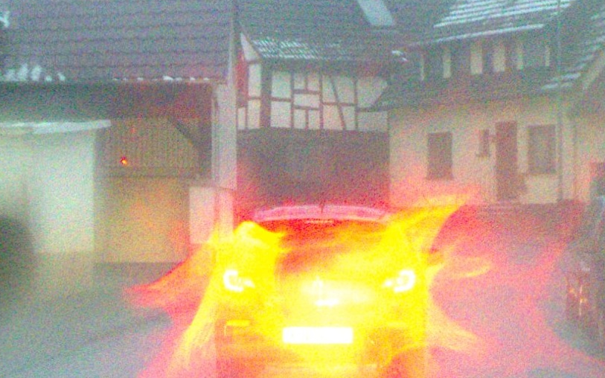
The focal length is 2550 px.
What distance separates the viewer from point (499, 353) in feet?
60.9

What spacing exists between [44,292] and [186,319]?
13881mm

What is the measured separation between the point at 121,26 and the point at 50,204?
45.4 feet

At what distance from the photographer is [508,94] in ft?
247

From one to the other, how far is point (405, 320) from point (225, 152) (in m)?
29.8

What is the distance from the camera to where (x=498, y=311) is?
61.0 ft

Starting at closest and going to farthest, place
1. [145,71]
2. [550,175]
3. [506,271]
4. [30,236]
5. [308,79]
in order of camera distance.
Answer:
[506,271]
[30,236]
[145,71]
[550,175]
[308,79]

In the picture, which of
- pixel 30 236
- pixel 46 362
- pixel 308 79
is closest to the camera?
pixel 46 362

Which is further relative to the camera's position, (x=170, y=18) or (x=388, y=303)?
(x=170, y=18)

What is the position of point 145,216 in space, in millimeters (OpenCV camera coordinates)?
(-3097, 543, 50129)

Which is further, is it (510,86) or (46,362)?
(510,86)

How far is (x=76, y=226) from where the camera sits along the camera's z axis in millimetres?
34255

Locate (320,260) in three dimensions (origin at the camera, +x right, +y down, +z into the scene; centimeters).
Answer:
(13, 52, 1869)

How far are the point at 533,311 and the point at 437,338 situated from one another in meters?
0.75

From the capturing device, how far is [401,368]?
19118 mm

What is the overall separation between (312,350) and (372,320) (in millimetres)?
487

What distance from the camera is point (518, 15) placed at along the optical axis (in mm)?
74013

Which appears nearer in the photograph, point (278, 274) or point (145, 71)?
point (278, 274)

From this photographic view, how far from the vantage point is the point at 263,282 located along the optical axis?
18.8 metres

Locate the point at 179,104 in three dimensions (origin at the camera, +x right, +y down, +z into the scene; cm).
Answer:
(-242, -165, 5034)

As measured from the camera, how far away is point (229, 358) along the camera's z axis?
18.6 meters

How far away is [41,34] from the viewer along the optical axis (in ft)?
153

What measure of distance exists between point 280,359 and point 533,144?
55736 mm
